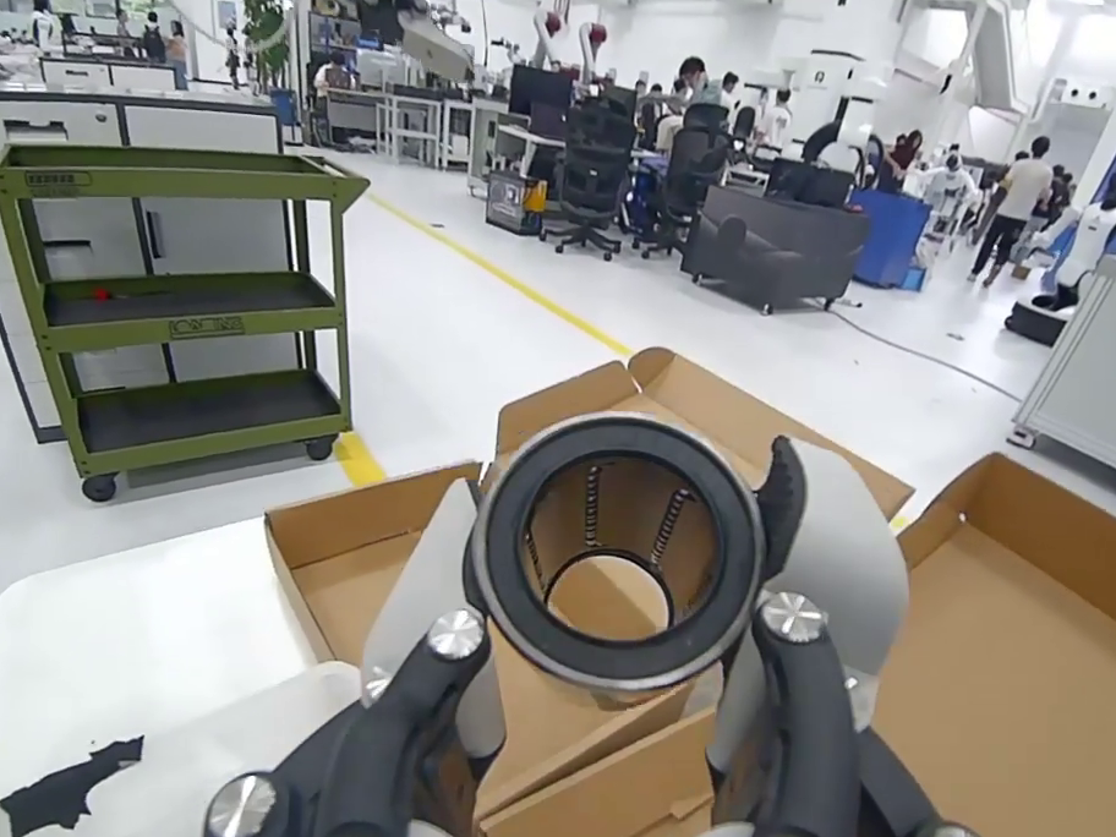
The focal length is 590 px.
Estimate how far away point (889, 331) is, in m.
3.431
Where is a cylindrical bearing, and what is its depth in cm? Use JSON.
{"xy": [630, 488], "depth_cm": 11.6}
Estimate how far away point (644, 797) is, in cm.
37.1
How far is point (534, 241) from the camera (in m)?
3.741
